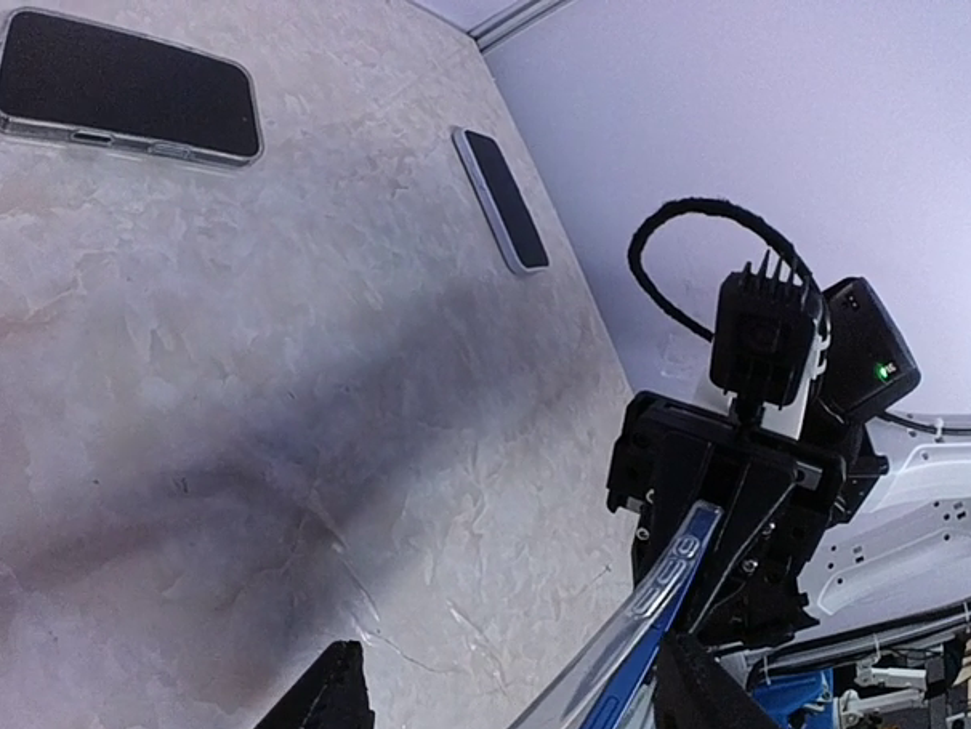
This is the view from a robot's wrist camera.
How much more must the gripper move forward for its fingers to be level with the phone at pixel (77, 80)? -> 0.157 m
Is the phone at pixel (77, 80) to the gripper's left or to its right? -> Left
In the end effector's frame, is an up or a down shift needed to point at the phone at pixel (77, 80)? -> Up
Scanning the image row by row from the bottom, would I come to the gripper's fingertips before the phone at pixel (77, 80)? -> Yes
